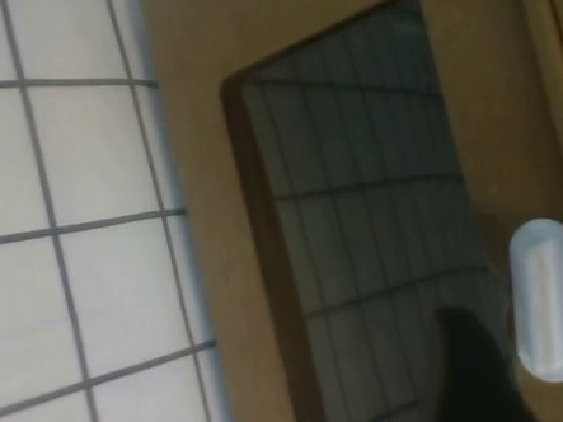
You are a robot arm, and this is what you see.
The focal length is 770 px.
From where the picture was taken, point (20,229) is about 24.9 centimeters away.
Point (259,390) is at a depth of 27.0 centimeters.
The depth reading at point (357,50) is 24.7 centimeters.
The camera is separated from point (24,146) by 25.8 centimeters.
